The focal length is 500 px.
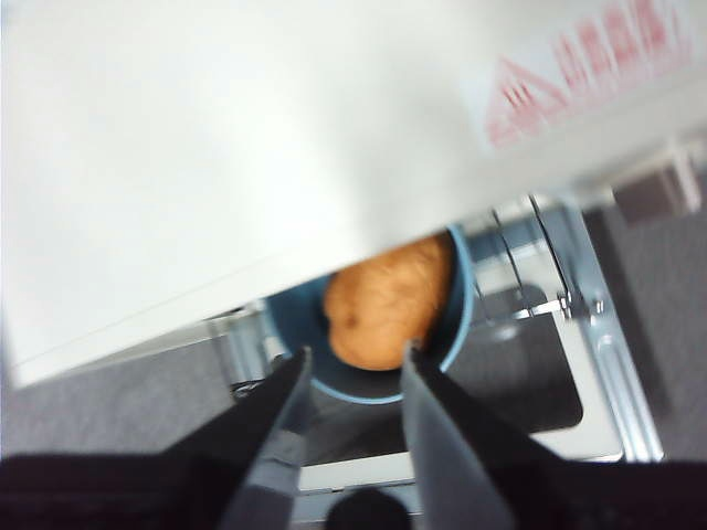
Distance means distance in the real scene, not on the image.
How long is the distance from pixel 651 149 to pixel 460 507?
103 mm

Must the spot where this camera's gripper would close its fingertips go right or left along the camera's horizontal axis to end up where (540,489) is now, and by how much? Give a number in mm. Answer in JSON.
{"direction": "right", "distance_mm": 21}

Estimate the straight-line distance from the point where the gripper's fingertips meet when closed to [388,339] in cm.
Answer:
11.8

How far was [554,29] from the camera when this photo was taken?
135mm

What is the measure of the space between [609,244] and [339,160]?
0.223 meters

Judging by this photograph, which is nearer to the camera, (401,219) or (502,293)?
(401,219)

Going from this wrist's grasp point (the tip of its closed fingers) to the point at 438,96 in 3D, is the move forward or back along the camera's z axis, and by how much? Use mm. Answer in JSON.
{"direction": "forward", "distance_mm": 19}

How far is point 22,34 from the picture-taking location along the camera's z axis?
251 mm

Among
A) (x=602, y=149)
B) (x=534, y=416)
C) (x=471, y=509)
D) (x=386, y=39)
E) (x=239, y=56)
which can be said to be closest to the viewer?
(x=471, y=509)

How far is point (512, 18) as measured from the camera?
14.0 cm

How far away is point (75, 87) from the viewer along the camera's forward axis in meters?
0.236

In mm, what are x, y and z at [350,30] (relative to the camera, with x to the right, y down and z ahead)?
(-4, -76, 164)

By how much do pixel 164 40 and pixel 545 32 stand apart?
0.492 ft

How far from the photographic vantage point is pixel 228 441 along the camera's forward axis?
83 mm

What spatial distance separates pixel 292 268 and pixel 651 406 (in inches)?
10.16

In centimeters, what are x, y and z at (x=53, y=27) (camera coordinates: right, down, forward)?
(-14.8, -11.3, 23.8)

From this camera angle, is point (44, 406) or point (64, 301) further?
point (44, 406)

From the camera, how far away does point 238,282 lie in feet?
0.662

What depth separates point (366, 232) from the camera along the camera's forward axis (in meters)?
0.171

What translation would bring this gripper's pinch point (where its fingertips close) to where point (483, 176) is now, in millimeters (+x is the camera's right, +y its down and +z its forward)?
(36, -52, 16)

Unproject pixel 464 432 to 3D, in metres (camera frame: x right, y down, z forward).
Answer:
(0.018, 0.030, 0.088)

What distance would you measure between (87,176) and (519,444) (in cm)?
23.2

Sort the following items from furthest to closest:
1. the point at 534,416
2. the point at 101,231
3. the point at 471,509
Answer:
the point at 534,416
the point at 101,231
the point at 471,509

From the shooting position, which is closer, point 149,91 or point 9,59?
point 149,91

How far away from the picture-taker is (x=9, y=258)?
280 mm

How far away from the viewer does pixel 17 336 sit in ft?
0.925

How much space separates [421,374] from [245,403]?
39 mm
